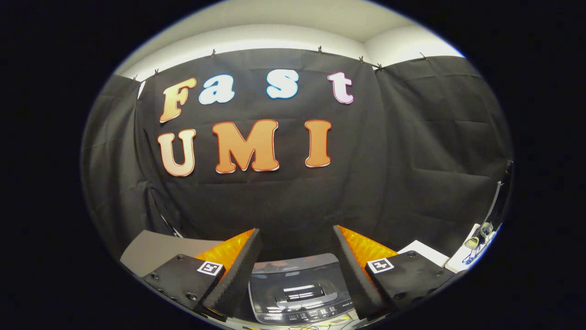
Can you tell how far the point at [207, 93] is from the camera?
73.0 centimetres

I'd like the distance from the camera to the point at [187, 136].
75.5 centimetres

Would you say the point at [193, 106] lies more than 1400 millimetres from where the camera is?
Nope

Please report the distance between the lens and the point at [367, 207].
104.6 centimetres

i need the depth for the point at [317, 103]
90.1 centimetres

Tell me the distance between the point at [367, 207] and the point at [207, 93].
149.2 centimetres

